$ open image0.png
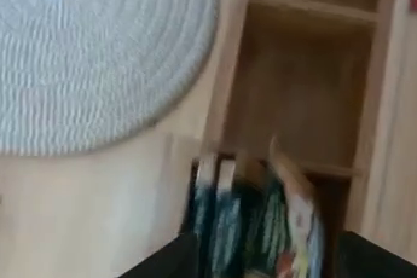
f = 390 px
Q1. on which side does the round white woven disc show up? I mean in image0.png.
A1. Left

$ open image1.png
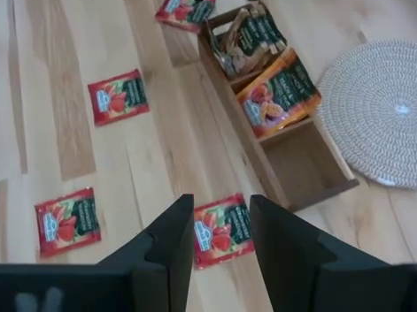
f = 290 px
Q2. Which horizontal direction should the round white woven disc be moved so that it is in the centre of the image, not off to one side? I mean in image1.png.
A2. Left

